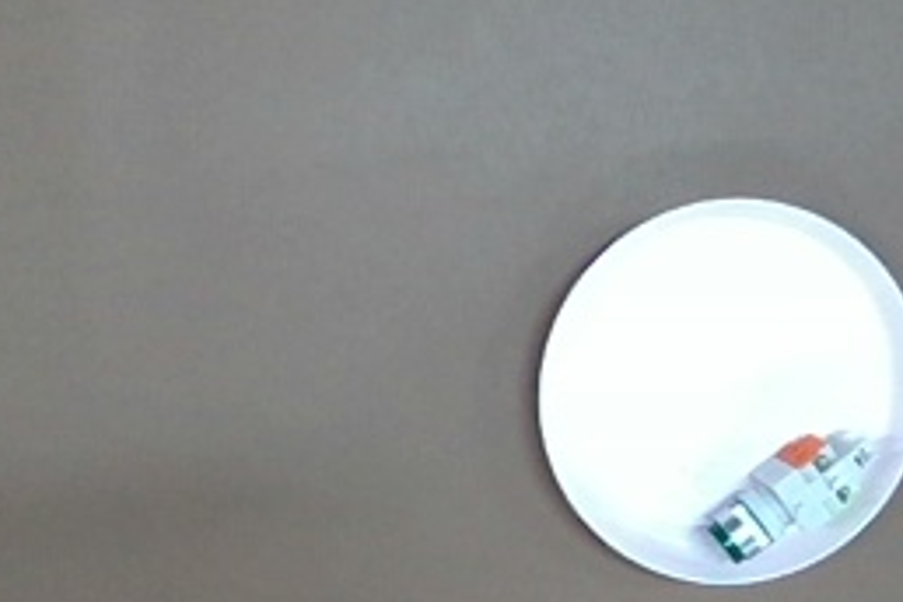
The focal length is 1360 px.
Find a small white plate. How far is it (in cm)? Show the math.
Position in the image: (736, 327)
Endpoints: (731, 201), (731, 582)
Size in pixels = 582 - 201 = 381 px
Real size ≈ 18.3 cm
Distance = focal length * real size / size in pixels = 1360 * 18.3 / 381 = 65.3 cm
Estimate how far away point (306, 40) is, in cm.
64.1
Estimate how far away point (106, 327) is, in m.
0.66
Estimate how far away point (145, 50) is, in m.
0.64
